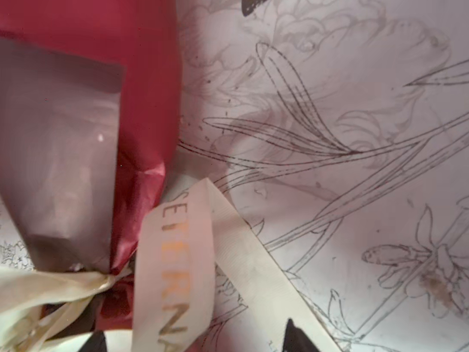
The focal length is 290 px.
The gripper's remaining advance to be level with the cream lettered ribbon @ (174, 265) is 10 mm.
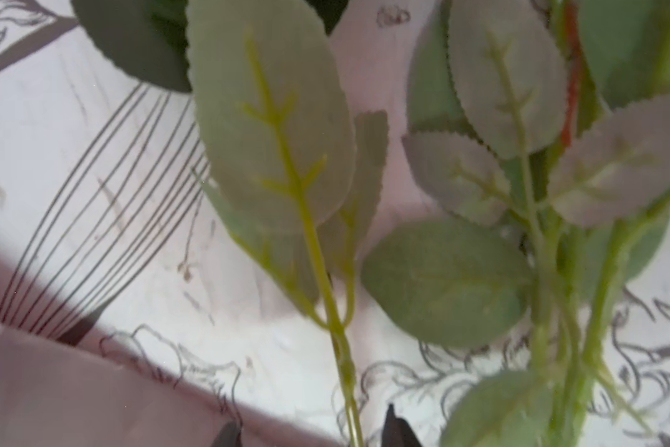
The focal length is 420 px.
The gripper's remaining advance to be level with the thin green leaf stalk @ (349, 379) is 20 mm.
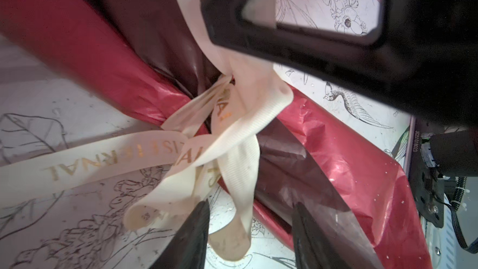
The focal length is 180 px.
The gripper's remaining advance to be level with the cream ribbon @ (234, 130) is 7 mm.
